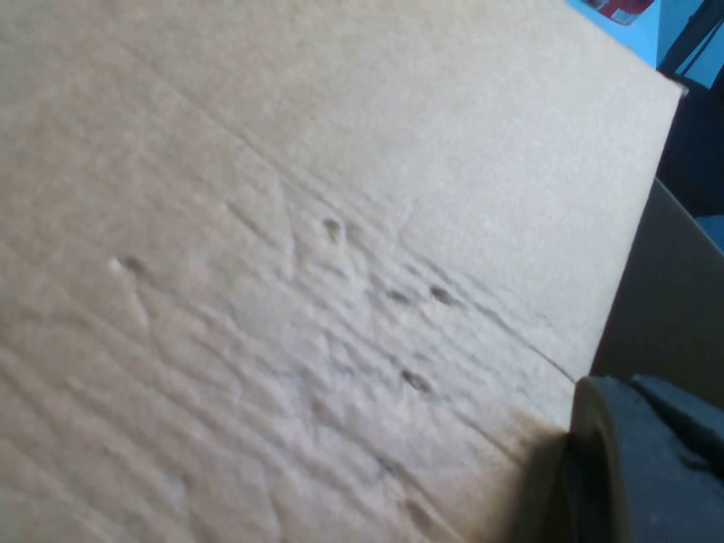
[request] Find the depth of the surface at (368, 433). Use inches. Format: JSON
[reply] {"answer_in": 4}
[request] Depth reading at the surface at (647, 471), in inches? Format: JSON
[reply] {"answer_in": 3}
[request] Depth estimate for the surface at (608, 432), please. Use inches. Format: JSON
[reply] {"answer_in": 4}
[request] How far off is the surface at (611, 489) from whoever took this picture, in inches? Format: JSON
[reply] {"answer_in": 3}
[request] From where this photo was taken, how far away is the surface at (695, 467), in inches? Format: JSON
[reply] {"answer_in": 3}
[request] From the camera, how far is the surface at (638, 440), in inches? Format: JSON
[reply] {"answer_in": 4}
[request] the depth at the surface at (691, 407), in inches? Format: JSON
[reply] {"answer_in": 4}
